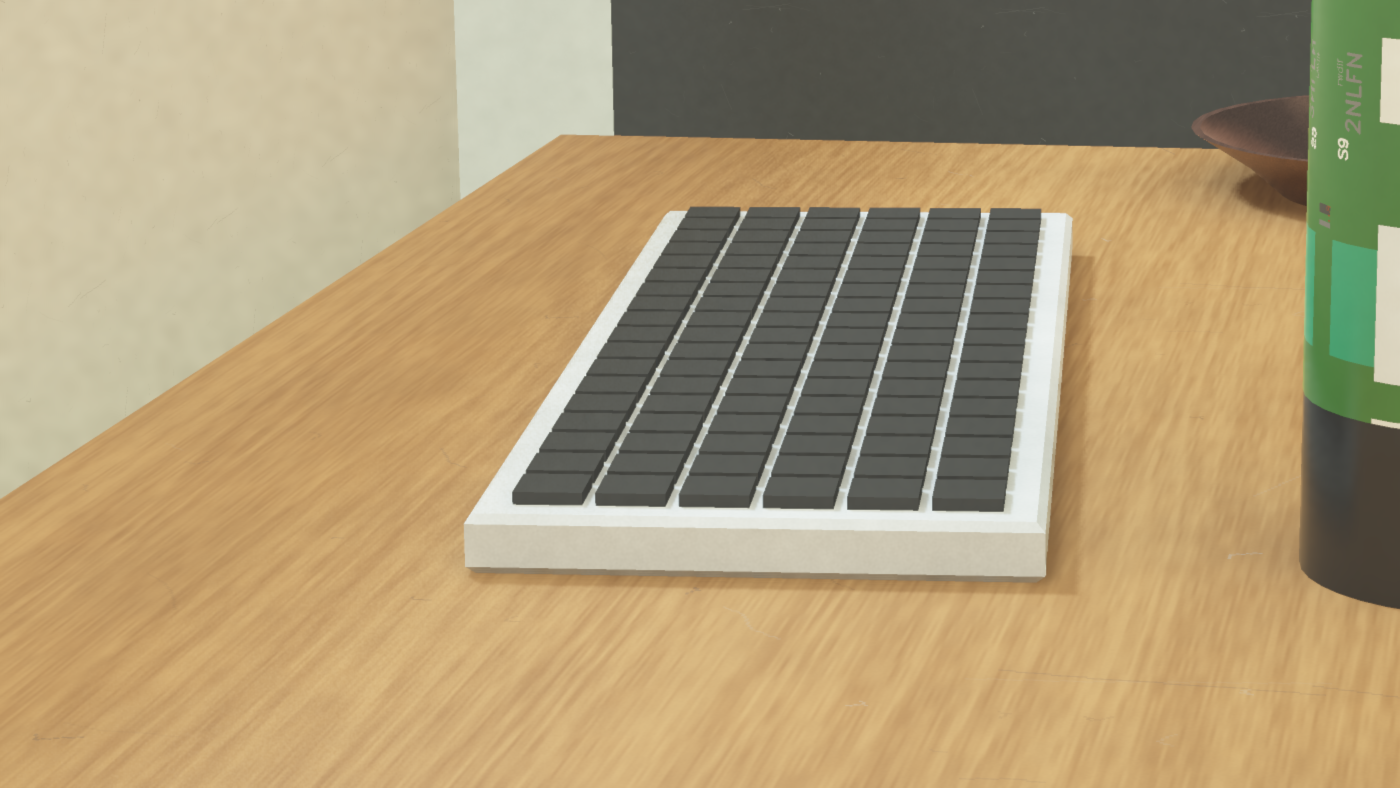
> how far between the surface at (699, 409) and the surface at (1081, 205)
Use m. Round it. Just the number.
0.37
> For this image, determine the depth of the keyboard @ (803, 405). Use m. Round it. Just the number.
0.89
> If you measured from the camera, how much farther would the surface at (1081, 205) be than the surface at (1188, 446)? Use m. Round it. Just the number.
0.31
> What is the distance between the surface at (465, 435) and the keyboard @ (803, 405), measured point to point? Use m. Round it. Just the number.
0.10
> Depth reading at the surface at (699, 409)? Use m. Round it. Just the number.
0.88
